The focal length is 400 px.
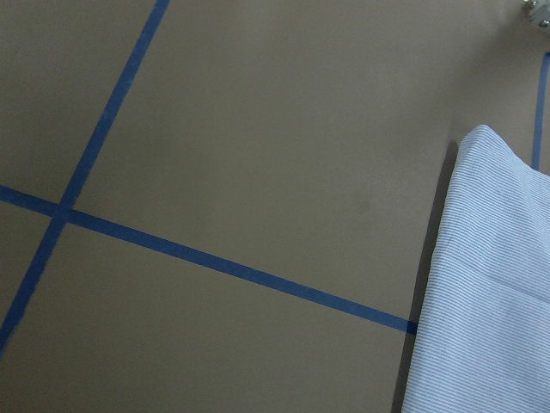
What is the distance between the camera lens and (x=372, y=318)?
0.327m

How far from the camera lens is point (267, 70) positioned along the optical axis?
35.3 cm

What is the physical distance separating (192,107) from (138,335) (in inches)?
7.09

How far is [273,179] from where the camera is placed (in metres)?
0.331

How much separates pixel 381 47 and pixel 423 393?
0.314m

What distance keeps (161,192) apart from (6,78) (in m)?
0.140

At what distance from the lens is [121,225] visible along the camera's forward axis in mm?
291

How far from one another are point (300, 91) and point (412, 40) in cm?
14.2

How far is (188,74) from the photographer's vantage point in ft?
1.088

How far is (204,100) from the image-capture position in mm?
330

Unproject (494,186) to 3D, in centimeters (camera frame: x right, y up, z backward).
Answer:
(20.9, 2.2, -38.1)

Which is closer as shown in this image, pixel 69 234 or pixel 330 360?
pixel 69 234

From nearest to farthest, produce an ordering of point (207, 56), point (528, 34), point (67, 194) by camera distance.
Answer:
point (67, 194), point (207, 56), point (528, 34)

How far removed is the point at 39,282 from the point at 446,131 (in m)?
0.370

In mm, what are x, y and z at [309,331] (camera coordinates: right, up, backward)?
(27, -95, -310)

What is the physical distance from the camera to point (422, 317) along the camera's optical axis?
333 mm

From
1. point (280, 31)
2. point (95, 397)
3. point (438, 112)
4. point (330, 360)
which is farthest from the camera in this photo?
point (438, 112)

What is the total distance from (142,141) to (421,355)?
0.279 metres

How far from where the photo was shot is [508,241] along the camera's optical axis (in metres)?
0.376

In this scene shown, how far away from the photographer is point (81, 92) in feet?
1.000

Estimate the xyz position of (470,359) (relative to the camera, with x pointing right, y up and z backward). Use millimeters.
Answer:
(162, -125, -331)

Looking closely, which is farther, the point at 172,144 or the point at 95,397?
the point at 172,144

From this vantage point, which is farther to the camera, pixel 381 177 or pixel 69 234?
pixel 381 177
